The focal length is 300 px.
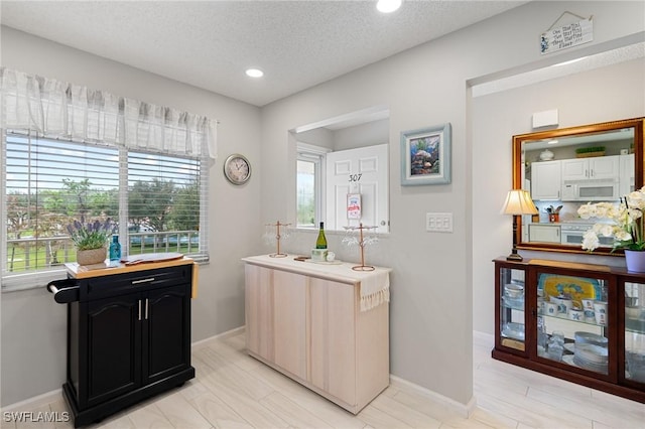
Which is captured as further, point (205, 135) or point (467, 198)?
point (205, 135)

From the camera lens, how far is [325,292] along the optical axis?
212 cm

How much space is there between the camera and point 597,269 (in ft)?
7.47

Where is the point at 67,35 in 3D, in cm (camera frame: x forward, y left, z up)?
(205, 177, 124)

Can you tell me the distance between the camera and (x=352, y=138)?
14.3 feet

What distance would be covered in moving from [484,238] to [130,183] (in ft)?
11.2

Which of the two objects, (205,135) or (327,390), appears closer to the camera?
(327,390)

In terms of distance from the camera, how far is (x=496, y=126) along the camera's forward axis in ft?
9.89

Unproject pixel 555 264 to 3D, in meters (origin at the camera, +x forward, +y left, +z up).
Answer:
(2.49, -1.96, -0.42)

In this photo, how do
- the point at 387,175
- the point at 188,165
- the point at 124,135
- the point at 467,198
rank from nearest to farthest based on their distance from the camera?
the point at 467,198, the point at 124,135, the point at 188,165, the point at 387,175

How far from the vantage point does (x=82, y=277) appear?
183 cm

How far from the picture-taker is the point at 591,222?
99.6 inches

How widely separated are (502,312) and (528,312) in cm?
22

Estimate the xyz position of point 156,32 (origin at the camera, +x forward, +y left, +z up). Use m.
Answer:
(2.02, 1.13, 1.24)

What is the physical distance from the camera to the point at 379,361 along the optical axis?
2154 millimetres

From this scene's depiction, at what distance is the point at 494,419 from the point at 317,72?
2870 mm

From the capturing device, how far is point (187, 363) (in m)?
2.31

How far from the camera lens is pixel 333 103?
271 cm

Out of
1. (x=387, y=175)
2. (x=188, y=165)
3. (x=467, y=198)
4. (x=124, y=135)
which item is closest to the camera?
(x=467, y=198)

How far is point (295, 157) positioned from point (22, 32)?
2194mm

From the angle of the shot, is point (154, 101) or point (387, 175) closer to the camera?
point (154, 101)

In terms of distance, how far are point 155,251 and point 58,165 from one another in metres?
0.96

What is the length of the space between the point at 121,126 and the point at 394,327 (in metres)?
2.72
